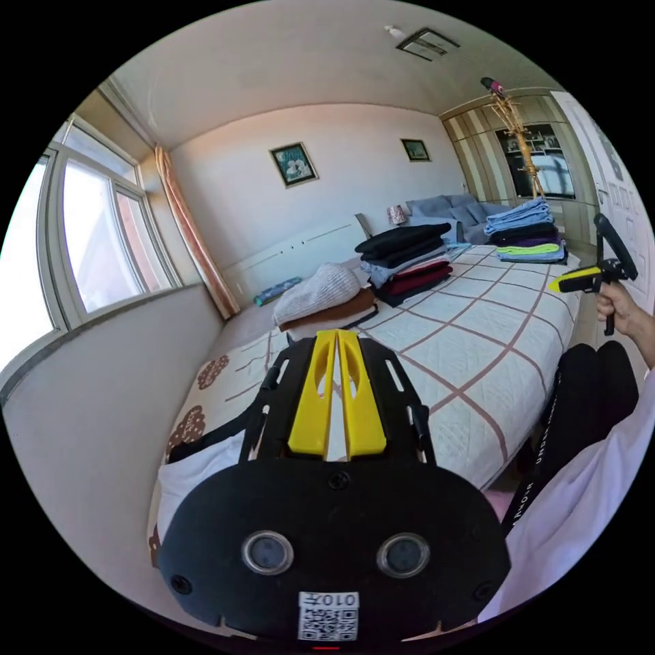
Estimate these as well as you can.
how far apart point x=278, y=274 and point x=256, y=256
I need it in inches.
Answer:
approximately 16.3in
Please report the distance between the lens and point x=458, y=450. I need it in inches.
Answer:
approximately 11.0in
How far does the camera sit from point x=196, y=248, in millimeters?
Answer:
approximately 1827mm
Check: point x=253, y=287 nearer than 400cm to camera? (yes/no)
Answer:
yes
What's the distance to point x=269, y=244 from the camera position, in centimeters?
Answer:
approximately 251.8cm
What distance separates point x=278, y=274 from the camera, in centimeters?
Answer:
approximately 268.5cm
